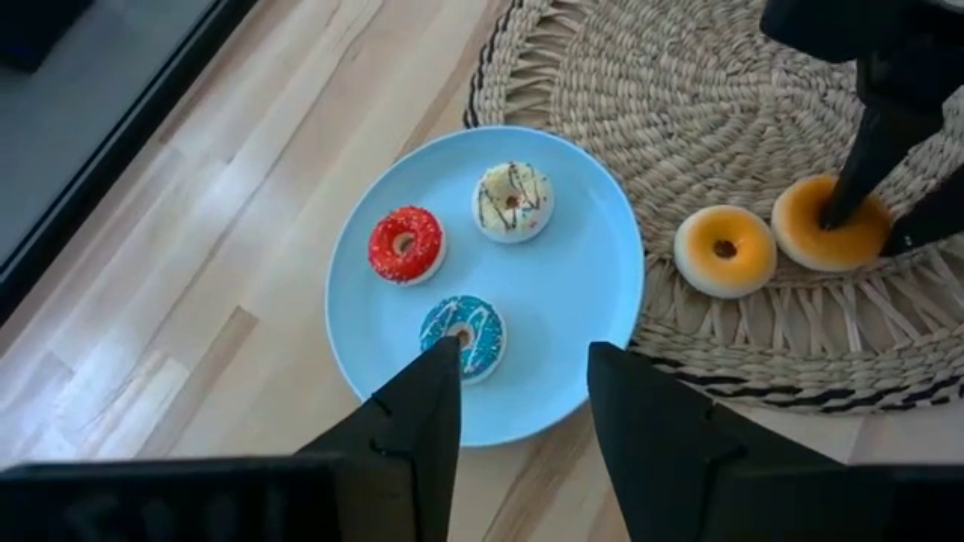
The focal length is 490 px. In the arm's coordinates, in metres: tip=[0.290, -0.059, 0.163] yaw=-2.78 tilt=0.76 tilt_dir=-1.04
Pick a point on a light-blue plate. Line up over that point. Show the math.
Light-blue plate: at (555, 334)
Spot straight below the gripper: (554, 427)
Offset right in the image ≈ 0.003 m
Offset up in the image ≈ 0.051 m
Image right, in the arm's axes = (cos(yaw), sin(yaw)) = (cos(-2.78), sin(-2.78)) = (-0.935, -0.354)
Image up, in the arm's axes = (-sin(yaw), cos(yaw)) = (0.354, -0.935)
Move = offset right · image right + offset up · image up = 0.003 · (-0.935, -0.354) + 0.051 · (0.354, -0.935) = (0.015, -0.049) m
Goal = tip + move = (0.290, -0.059) + (0.015, -0.049) = (0.305, -0.108) m
Length of the move = √(0.015² + (-0.049)²) = 0.051 m
Lined up before the move (within 0.02 m)? 0.051 ≥ 0.02, so no
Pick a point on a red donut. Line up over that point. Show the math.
Red donut: at (405, 246)
Spot straight below the gripper: (554, 427)
Offset right in the image ≈ -0.087 m
Offset up in the image ≈ 0.111 m
Image right, in the arm's axes = (cos(yaw), sin(yaw)) = (cos(-2.78), sin(-2.78)) = (-0.935, -0.354)
Image up, in the arm's axes = (-sin(yaw), cos(yaw)) = (0.354, -0.935)
Move = offset right · image right + offset up · image up = -0.087 · (-0.935, -0.354) + 0.111 · (0.354, -0.935) = (0.121, -0.073) m
Goal = tip + move = (0.290, -0.059) + (0.121, -0.073) = (0.411, -0.132) m
Length of the move = √(0.121² + (-0.073)²) = 0.141 m
Lined up before the move (within 0.02 m)? 0.141 ≥ 0.02, so no
